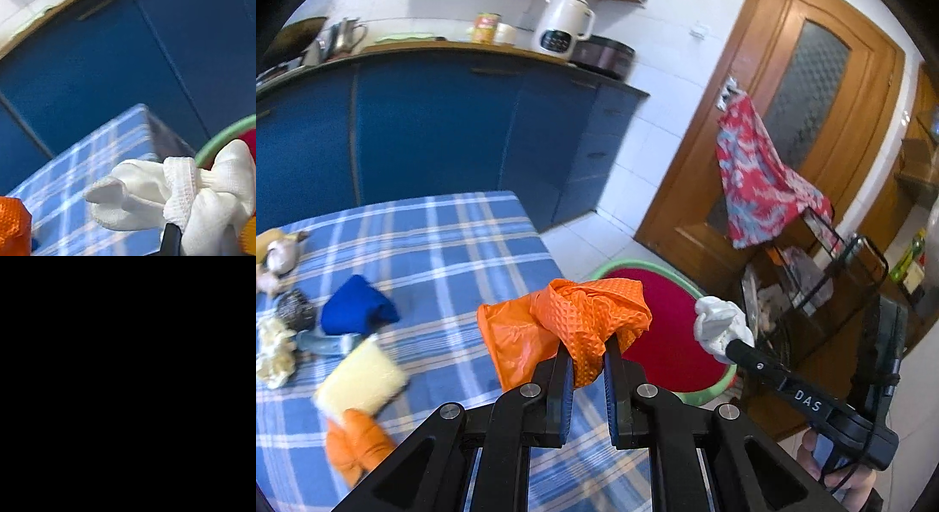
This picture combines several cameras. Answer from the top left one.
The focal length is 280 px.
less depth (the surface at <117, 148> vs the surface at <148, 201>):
The surface at <148, 201>
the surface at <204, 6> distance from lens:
86.4 centimeters
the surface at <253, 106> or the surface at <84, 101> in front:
The surface at <84, 101>
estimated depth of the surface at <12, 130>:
74.9 centimeters
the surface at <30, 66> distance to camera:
72.7 centimeters
